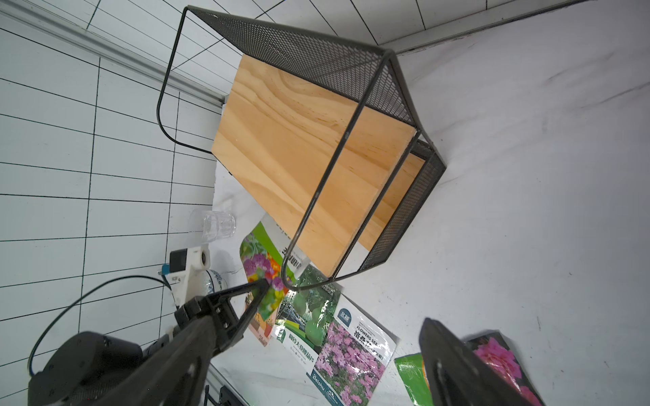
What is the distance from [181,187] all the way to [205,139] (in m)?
0.16

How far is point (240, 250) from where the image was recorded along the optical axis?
58.9 centimetres

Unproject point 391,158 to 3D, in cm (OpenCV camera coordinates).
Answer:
(6.2, -3.5, 19.2)

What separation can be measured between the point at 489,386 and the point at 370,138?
0.573 ft

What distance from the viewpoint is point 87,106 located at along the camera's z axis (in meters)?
0.51

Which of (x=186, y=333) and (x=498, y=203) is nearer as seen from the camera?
(x=186, y=333)

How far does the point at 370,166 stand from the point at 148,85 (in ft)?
2.20

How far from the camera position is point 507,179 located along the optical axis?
0.899 ft

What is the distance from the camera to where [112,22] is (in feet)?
1.55

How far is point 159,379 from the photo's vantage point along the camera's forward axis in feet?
0.21

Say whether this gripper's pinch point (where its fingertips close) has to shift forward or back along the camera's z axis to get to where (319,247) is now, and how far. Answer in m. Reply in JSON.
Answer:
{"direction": "forward", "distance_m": 0.136}

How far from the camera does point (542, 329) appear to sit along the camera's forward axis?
0.817 ft

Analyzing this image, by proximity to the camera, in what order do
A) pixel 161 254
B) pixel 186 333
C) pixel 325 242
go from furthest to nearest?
1. pixel 161 254
2. pixel 325 242
3. pixel 186 333

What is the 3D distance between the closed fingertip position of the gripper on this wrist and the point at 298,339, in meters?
0.42

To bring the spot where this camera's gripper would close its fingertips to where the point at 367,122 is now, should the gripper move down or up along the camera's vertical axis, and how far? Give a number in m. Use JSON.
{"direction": "up", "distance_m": 0.119}

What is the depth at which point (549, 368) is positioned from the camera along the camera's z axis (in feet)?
0.80

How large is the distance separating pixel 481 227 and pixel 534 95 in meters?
0.15

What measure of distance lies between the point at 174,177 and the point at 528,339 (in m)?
0.79

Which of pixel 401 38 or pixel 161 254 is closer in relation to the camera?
pixel 401 38

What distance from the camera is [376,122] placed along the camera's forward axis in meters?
0.20

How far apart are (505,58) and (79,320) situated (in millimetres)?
925

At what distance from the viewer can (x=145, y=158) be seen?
0.60m

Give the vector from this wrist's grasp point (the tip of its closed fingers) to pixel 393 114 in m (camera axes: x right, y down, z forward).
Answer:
(0.061, -0.118, 0.092)

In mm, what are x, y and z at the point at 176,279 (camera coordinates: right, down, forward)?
(-193, 97, 311)

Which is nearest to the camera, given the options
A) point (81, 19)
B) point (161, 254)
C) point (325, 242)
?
point (325, 242)

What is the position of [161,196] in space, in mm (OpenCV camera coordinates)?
(-434, -19, 635)

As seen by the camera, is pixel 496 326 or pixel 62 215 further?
pixel 62 215
